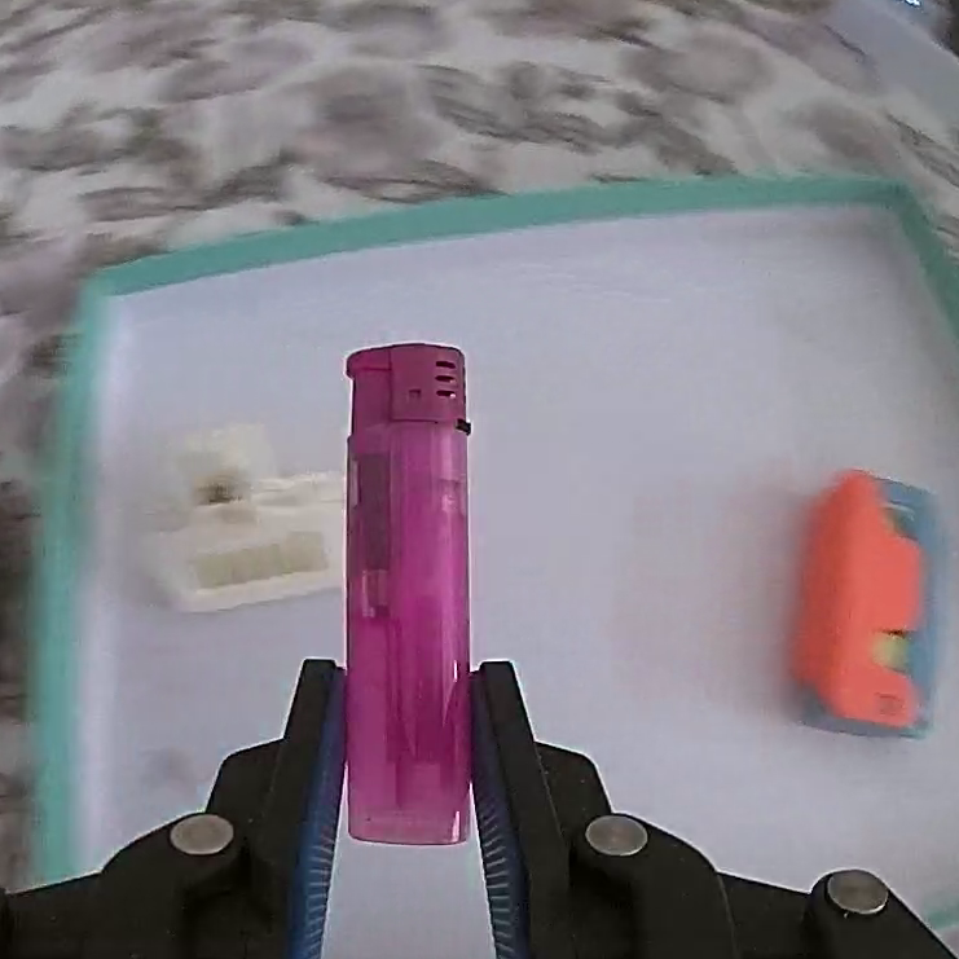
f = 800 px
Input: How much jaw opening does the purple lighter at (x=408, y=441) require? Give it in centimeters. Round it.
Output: 2
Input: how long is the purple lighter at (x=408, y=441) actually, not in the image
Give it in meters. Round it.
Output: 0.08
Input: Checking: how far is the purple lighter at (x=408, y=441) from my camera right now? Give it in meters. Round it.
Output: 0.13
